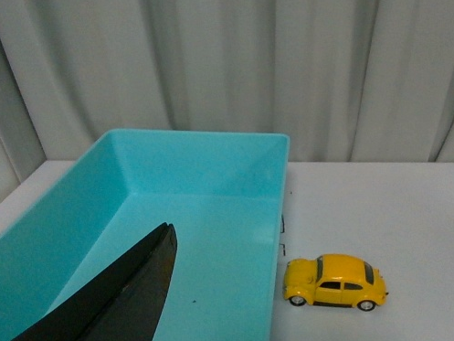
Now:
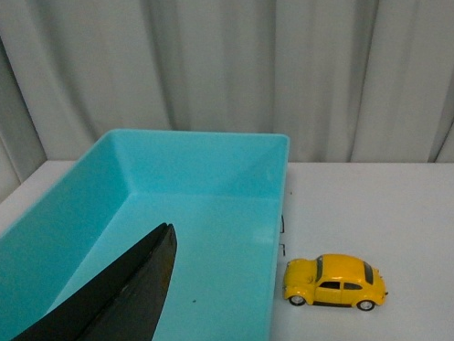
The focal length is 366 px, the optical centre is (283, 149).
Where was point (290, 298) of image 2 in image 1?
[291, 298]
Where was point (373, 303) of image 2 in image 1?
[373, 304]
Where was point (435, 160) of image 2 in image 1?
[435, 159]
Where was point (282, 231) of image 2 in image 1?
[282, 231]
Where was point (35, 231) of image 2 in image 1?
[34, 232]
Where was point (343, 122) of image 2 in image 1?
[344, 121]
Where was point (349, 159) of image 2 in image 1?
[349, 159]
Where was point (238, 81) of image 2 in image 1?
[238, 81]
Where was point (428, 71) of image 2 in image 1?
[429, 71]
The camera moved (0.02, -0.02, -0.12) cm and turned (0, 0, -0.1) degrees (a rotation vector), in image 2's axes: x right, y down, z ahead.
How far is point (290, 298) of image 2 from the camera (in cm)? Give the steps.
Match in image 1: (291, 298)
Lens distortion: small
Corrected for the turn = (291, 298) rotated by (0, 0, 0.1) degrees = (291, 298)
Disparity in x = 291 - 290 = 1 px, too small to triangulate
Depth ≈ 37.3 cm
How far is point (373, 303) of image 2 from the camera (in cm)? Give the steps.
Match in image 1: (373, 304)
Lens distortion: small
Corrected for the turn = (373, 304) rotated by (0, 0, 0.1) degrees = (373, 304)
Disparity in y = 304 - 303 = 1 px, too small to triangulate
Depth ≈ 36.7 cm
